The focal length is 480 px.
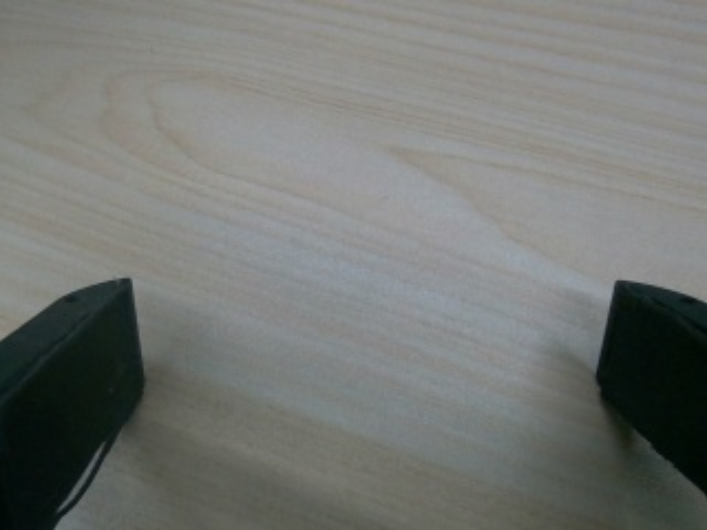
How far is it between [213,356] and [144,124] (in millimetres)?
69

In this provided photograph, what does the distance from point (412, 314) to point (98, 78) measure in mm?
111

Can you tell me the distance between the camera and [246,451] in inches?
3.54

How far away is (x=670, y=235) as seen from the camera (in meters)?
0.117

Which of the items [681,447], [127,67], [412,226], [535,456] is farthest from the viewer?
[127,67]

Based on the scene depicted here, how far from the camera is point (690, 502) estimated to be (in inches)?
3.55

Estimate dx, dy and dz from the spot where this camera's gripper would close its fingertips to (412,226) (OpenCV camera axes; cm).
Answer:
(1.1, -1.6, 0.2)

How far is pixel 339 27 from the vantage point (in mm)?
146

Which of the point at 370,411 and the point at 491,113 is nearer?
the point at 370,411

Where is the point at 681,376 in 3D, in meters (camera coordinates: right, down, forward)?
(0.046, 0.016, 0.070)

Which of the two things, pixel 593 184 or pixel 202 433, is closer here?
pixel 202 433

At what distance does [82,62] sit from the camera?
5.34 inches

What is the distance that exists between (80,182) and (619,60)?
15.4 cm

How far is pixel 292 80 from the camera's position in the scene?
135 millimetres

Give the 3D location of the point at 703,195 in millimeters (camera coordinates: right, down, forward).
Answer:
(86, -17, 123)

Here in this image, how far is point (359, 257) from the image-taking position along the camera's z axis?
4.34 inches

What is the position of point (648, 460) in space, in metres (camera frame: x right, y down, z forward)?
(0.055, 0.037, 0.093)

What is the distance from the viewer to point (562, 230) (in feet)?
0.381

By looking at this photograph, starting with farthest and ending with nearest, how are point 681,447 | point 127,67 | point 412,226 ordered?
point 127,67
point 412,226
point 681,447

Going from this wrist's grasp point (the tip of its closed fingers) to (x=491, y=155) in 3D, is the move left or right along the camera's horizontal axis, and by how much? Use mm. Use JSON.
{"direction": "right", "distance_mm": 33}

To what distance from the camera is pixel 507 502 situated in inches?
3.48

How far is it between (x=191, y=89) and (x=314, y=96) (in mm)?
35

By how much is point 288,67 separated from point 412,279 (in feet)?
0.244

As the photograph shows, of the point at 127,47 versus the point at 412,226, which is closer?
the point at 412,226

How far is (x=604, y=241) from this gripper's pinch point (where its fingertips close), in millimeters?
57

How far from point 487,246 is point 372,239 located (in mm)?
27

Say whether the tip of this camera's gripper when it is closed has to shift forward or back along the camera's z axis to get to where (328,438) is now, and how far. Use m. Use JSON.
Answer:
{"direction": "back", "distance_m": 0.021}
